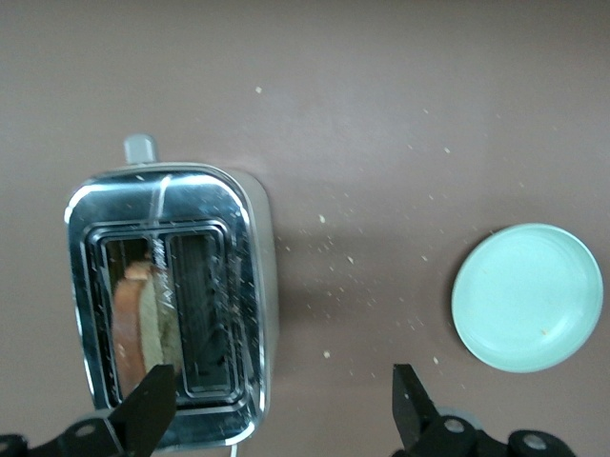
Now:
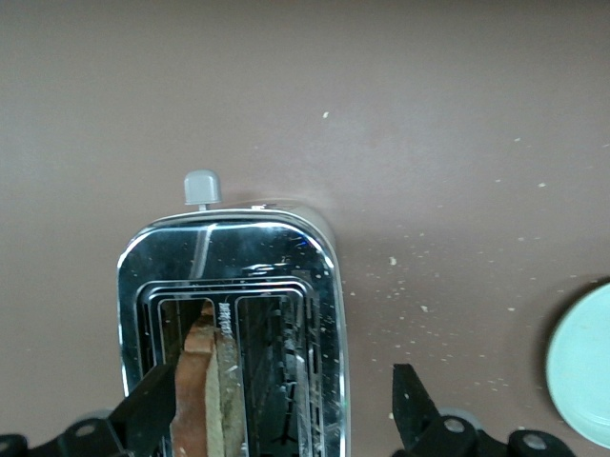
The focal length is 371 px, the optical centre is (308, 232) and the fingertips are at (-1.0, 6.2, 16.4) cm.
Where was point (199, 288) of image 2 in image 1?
[137, 229]
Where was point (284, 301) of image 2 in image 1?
[208, 239]
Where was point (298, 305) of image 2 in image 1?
[220, 241]
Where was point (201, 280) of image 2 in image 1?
[138, 222]
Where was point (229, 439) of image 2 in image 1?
[168, 355]
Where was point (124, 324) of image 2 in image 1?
[73, 260]
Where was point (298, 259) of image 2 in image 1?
[218, 203]
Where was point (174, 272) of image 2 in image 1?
[115, 216]
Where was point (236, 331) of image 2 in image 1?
[169, 264]
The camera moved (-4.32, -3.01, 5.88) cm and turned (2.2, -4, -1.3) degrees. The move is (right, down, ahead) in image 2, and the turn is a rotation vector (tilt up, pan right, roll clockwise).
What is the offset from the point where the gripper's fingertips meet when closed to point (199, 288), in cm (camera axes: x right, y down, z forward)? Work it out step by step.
In image 1: (137, 229)
Lens distortion: small
Without the rotation = (137, 229) rotated by (-2.2, 4, 1.3) degrees = (167, 240)
Parallax in y = 240 − 288 = -48 px
Pixels from centre = 240 − 232 = 8 px
Depth = (focal length × move down − pixels from centre × move ahead) / parallax = (371 × (-3.01) − 8 × 5.88) / (-48) = (-1116.71 − 47.04) / (-48) = -1163.75 / (-48) = 24.2 cm
Right of the camera = (x − centre x) × depth / focal length = (199 − 308) × 24.2 / 371 = -7.1 cm
Down from the camera = (y − centre y) × depth / focal length = (288 − 232) × 24.2 / 371 = 3.7 cm
Offset = (right, down, depth) − fingertips = (-7.1, 3.7, 24.2) − (-1.0, 6.2, 16.4) = (-6.1, -2.5, 7.8) cm
Would closing now pinch that exact spot? no
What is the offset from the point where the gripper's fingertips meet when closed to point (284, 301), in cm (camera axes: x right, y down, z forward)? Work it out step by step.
In image 1: (208, 239)
Lens distortion: small
Without the rotation = (208, 239) rotated by (-2.2, 4, 1.3) degrees = (235, 251)
Parallax in y = 251 − 301 = -50 px
Pixels from centre = 251 − 232 = 19 px
Depth = (focal length × move down − pixels from centre × move ahead) / parallax = (371 × (-3.01) − 19 × 5.88) / (-50) = (-1116.71 − 111.72) / (-50) = -1228.43 / (-50) = 24.6 cm
Right of the camera = (x − centre x) × depth / focal length = (284 − 308) × 24.6 / 371 = -1.6 cm
Down from the camera = (y − centre y) × depth / focal length = (301 − 232) × 24.6 / 371 = 4.6 cm
Offset = (right, down, depth) − fingertips = (-1.6, 4.6, 24.6) − (-1.0, 6.2, 16.4) = (-0.6, -1.6, 8.2) cm
Would closing now pinch that exact spot? no
